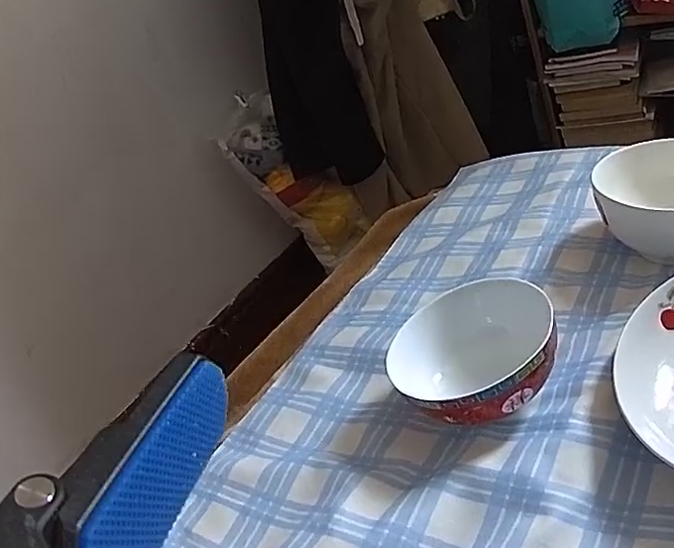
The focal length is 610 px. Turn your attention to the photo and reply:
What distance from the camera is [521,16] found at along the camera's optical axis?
1.123 metres

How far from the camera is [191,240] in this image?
1.273 m

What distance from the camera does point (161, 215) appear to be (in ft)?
3.966

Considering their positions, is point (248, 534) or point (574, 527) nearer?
point (574, 527)

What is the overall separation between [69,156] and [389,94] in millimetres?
634

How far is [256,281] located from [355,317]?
0.877 meters

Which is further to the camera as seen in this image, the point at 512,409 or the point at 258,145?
the point at 258,145

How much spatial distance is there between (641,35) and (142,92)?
1.001 metres

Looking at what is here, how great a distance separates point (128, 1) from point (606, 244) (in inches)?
39.93

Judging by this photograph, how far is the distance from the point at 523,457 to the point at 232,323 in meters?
1.071

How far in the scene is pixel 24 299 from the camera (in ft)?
3.340

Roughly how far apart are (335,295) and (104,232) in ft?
2.074

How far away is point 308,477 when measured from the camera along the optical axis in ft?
1.316

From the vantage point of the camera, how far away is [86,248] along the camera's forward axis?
1.102 meters

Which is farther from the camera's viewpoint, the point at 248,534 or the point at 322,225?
the point at 322,225

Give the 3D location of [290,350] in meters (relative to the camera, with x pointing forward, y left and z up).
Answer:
(0.657, 0.051, -0.082)

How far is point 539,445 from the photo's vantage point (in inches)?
13.25

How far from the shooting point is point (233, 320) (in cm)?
135.5

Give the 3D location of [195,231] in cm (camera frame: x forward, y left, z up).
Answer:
(127.6, 30.1, 8.2)

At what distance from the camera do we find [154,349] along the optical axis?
4.049ft

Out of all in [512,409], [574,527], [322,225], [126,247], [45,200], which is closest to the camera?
[574,527]

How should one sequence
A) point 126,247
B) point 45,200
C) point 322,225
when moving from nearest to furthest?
point 45,200, point 126,247, point 322,225

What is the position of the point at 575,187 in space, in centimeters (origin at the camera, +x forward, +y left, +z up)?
(55.8, -23.0, 8.2)
